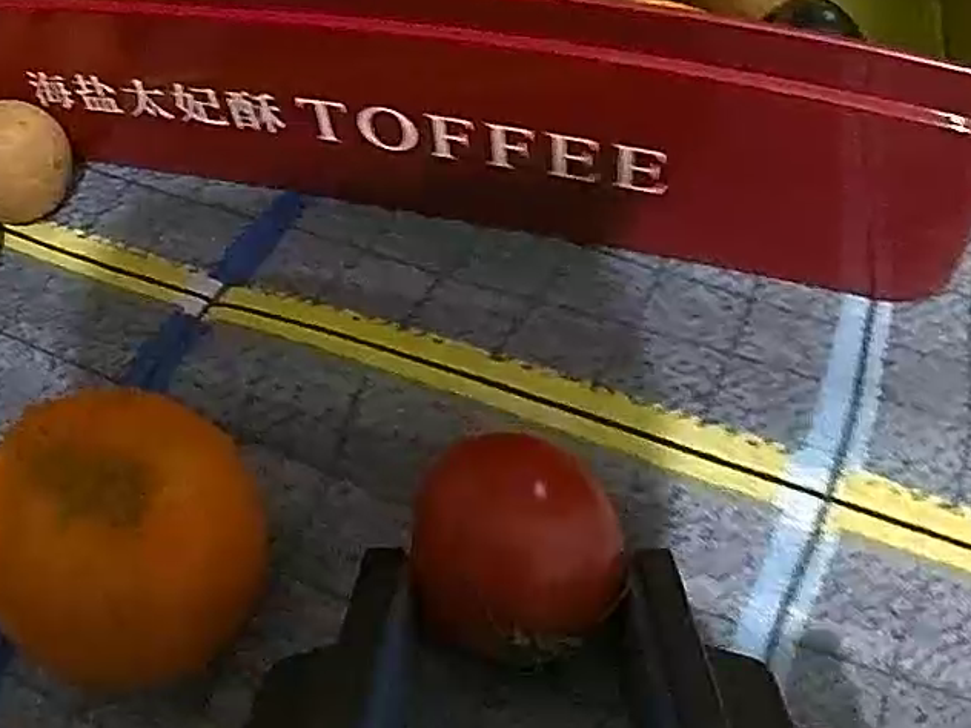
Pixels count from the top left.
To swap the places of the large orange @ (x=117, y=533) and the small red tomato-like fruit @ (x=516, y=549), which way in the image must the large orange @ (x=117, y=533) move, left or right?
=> right
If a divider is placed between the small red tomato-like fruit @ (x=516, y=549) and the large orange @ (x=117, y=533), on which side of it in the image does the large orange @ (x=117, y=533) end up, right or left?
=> left
